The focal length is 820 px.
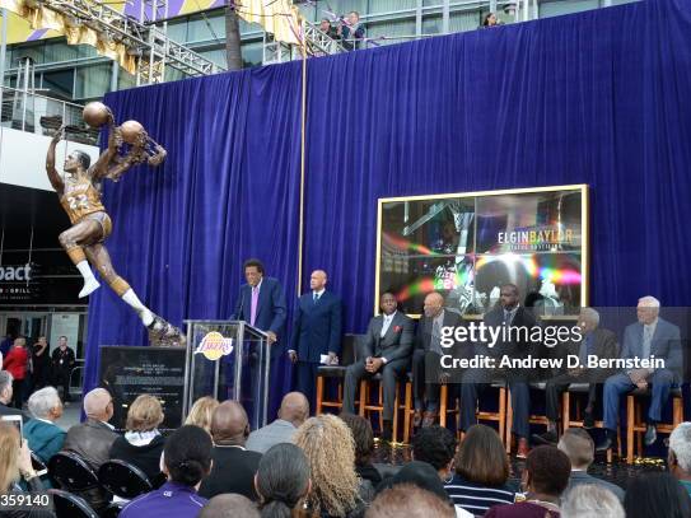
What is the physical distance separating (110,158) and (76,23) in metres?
1.74

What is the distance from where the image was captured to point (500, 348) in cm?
633

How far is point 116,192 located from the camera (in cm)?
1010

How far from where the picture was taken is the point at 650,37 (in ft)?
22.8

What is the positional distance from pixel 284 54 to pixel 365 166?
17.2 ft

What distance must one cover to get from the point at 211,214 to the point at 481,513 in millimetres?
6766

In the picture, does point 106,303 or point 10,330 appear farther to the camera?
point 10,330

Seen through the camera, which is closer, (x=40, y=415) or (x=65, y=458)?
(x=65, y=458)

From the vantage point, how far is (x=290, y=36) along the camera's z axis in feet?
30.7

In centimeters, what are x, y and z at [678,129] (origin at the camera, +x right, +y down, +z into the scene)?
(273, -106, 671)

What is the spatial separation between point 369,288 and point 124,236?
3.47 meters

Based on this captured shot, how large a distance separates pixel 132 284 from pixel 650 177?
5.91m

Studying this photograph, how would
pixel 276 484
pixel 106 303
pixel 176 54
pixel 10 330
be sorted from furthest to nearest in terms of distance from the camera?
pixel 10 330
pixel 176 54
pixel 106 303
pixel 276 484

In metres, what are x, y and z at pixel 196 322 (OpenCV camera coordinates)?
(-1.29, 0.55, 7.17)

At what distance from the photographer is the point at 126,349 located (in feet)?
26.5

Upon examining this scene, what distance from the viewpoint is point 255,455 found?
10.8ft

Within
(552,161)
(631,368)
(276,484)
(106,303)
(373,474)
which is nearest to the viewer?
(276,484)

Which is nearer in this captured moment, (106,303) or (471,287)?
(471,287)

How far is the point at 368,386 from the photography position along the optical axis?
769 cm

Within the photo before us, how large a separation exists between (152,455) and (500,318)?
3479mm

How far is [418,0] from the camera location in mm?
12652

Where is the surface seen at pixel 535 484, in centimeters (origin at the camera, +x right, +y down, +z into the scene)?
(65, 77, 282)

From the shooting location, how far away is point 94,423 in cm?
421
